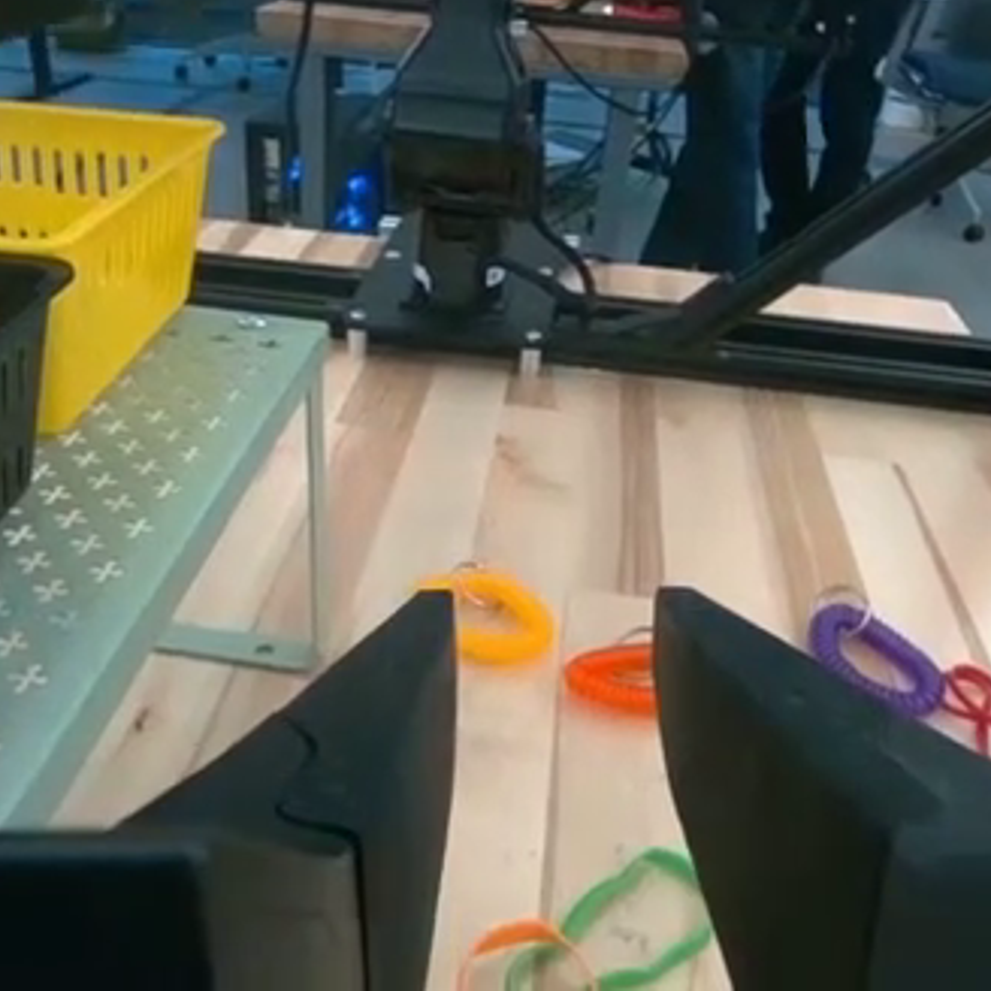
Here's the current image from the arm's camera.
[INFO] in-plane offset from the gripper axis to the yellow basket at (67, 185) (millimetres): left 142; up 31
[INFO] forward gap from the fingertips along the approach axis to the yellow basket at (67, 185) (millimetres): 228
